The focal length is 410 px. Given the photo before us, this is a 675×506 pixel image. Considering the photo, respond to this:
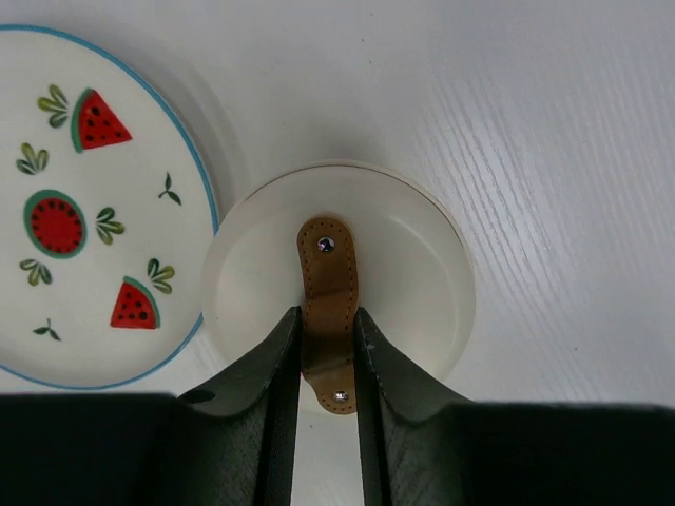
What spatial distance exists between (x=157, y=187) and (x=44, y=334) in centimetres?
12.9

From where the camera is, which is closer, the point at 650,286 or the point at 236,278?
the point at 236,278

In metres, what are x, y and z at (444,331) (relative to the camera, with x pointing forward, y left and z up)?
(0.153, -0.040, -0.028)

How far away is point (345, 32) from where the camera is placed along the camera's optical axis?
0.204 metres

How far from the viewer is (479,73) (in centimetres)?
20.1

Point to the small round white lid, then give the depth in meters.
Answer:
[411,265], 0.143 meters

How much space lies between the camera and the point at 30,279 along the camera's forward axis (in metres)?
0.254

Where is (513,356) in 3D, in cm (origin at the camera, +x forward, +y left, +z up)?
(23.3, -9.9, -5.7)

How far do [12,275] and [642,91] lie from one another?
1.198 ft

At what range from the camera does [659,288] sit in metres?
0.214

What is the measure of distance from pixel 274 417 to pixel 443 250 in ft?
0.312

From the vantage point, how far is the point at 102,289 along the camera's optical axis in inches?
9.83

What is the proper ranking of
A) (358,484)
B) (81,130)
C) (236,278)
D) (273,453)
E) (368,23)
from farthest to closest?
(358,484) > (81,130) > (368,23) > (236,278) > (273,453)

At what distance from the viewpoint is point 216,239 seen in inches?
6.03

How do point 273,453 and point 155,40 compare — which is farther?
point 155,40

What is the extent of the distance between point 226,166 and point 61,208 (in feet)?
0.340

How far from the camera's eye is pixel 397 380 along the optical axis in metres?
0.084

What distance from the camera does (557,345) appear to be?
0.228 metres
